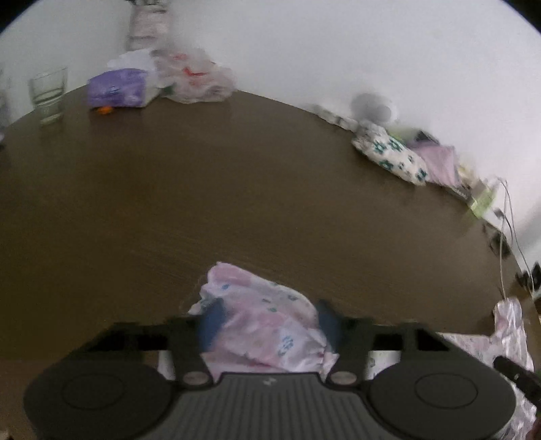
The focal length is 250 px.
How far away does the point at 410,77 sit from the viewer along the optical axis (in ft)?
1.55

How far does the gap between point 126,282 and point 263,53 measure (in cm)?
64.0

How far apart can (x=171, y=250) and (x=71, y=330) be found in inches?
4.67

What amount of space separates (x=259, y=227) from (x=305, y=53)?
0.54m

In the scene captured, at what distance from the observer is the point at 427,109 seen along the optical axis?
518 mm

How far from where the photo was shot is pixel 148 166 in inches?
11.37

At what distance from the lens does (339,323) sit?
9.8 cm

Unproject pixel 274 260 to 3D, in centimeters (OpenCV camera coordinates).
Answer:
(0.4, 1.6, 24.4)

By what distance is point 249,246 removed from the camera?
24.6 centimetres

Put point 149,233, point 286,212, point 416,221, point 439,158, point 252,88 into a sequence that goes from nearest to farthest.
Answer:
point 149,233, point 286,212, point 416,221, point 439,158, point 252,88

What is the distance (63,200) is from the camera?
21.5 centimetres

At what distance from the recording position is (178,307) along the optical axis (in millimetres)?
187

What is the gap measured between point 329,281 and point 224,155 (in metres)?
0.23

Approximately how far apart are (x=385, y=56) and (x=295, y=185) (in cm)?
48.7

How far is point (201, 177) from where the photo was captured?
0.30 meters

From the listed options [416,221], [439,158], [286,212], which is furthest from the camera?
[439,158]

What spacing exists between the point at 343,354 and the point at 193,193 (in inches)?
9.83

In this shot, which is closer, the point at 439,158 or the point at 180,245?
the point at 180,245

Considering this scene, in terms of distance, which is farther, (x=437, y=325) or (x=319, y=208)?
(x=319, y=208)

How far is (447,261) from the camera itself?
1.095 feet

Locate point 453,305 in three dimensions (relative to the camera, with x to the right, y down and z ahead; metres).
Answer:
(0.252, 0.085, 0.272)

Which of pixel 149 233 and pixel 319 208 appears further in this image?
pixel 319 208

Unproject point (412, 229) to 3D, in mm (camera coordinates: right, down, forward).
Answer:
(226, -22, 357)
